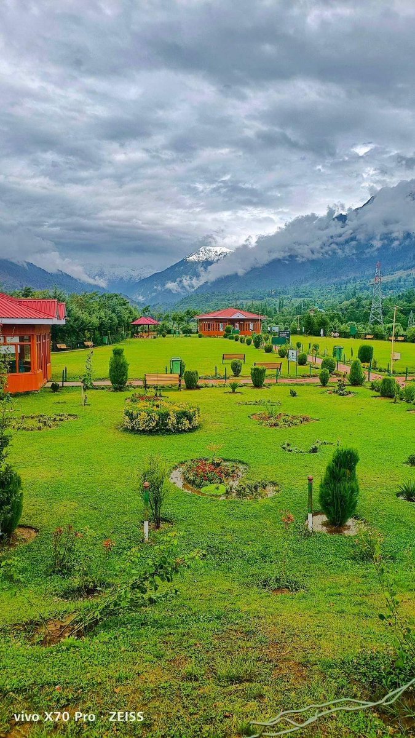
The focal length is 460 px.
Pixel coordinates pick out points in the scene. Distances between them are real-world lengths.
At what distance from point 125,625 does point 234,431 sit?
9736 mm

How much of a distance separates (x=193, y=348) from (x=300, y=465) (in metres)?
35.0

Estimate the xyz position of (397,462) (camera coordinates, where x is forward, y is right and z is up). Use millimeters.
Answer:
(11062, 4588, -2264)

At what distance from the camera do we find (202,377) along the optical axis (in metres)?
26.6

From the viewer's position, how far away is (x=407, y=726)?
131 inches

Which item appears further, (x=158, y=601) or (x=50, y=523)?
(x=50, y=523)

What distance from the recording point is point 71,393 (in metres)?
21.1

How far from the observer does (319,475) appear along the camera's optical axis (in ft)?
33.2

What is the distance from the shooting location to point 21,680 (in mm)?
3732

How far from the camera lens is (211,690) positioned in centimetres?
365

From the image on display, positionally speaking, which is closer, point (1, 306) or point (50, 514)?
point (50, 514)

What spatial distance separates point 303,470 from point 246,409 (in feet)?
24.5

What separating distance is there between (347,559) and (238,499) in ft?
8.98

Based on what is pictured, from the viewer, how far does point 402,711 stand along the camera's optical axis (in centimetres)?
341

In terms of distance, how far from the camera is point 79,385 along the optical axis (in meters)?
23.3

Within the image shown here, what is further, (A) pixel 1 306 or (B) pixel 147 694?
(A) pixel 1 306

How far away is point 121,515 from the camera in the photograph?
7.91 metres

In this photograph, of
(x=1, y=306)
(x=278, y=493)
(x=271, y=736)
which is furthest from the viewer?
(x=1, y=306)

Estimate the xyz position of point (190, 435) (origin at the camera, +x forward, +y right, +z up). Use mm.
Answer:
(13820, -501, -2013)

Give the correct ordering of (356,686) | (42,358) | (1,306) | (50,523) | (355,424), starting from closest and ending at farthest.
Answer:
(356,686) < (50,523) < (355,424) < (1,306) < (42,358)

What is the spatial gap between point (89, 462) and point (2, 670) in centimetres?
724

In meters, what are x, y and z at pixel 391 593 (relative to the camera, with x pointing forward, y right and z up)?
(3.74, 1.51, -1.83)

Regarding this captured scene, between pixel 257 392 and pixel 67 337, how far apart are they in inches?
1185
